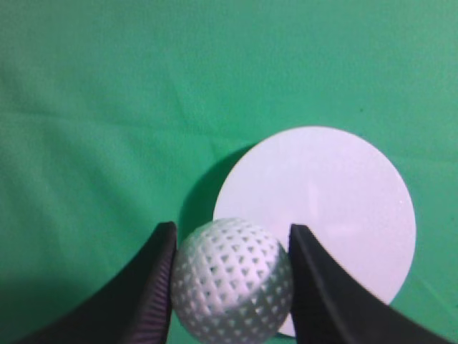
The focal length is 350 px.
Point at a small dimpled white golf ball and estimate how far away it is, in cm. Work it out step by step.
Pixel: (232, 274)
Edge pixels: (172, 281), (292, 281)
Size in the image = 292 - 172 = 120 px
Real size ≈ 3.4 cm
Depth = focal length * real size / size in the image = 350 * 3.4 / 120 = 9.9 cm
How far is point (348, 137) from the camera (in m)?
0.21
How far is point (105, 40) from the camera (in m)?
0.24
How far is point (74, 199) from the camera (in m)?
0.23
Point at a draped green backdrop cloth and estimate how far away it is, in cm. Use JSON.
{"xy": [134, 102], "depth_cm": 23.3}
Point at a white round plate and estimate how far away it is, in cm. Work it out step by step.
Pixel: (317, 177)
Edge pixels: (243, 157), (415, 241)
Size in the image = sqrt((415 - 243)^2 + (241 - 157)^2) = 191 px
Real size ≈ 11.1 cm
Depth = focal length * real size / size in the image = 350 * 11.1 / 191 = 20.3 cm
